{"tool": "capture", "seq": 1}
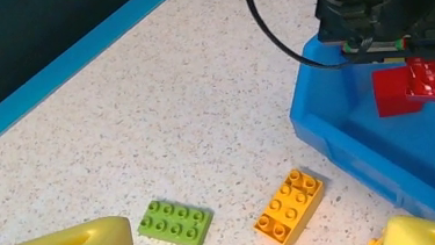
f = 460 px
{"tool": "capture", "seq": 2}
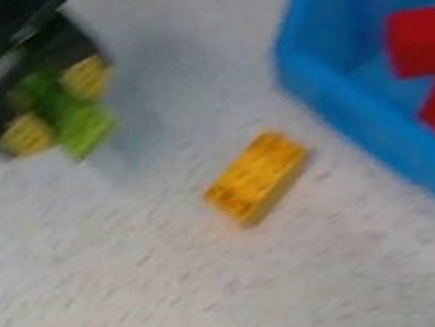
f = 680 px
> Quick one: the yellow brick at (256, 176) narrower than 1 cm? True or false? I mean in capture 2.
false
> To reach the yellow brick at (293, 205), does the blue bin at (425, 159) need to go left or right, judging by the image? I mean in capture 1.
left
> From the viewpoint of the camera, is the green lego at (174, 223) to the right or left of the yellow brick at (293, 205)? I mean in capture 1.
left
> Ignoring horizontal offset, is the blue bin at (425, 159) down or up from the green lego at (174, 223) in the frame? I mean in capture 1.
up
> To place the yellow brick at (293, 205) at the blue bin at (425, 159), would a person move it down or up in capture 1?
up
